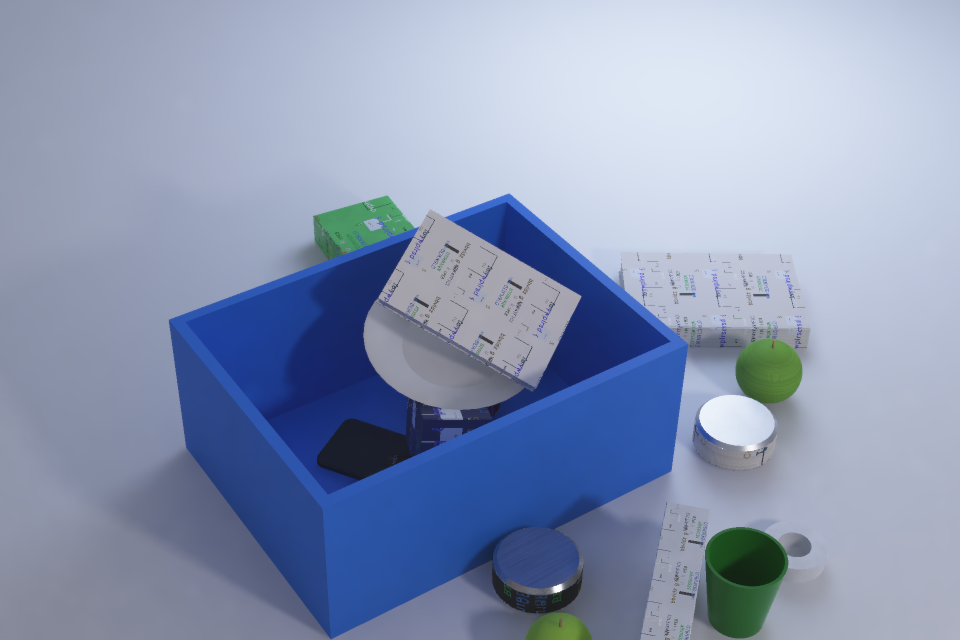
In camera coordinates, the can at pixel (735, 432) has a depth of 5.3 feet.
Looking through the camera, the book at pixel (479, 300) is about 5.1 feet away.
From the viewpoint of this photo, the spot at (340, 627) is 4.7 feet away.
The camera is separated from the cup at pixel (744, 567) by 4.8 feet.
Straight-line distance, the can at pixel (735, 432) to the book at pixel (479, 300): 1.0 feet.
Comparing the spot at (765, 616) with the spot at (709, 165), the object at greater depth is the spot at (709, 165).
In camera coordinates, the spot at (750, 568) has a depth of 4.8 feet.
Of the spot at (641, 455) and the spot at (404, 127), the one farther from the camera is the spot at (404, 127).
